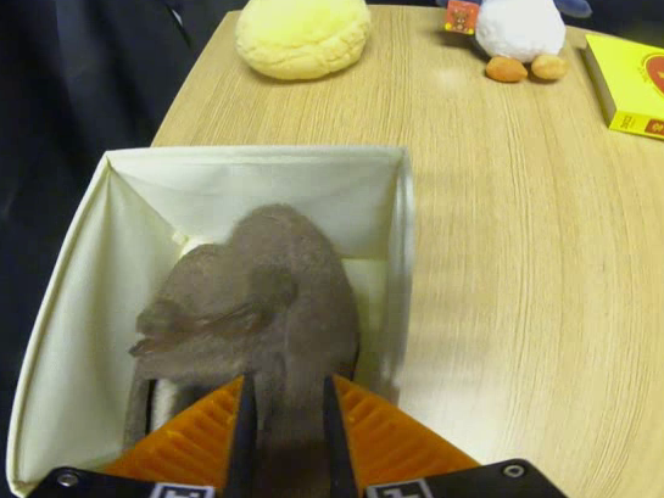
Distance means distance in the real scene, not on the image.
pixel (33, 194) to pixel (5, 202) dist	7.3 cm
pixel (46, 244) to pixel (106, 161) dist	58.4 cm
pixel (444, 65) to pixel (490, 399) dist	42.1 cm
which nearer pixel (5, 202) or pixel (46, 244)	Pixel (5, 202)
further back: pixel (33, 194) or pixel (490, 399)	Pixel (33, 194)
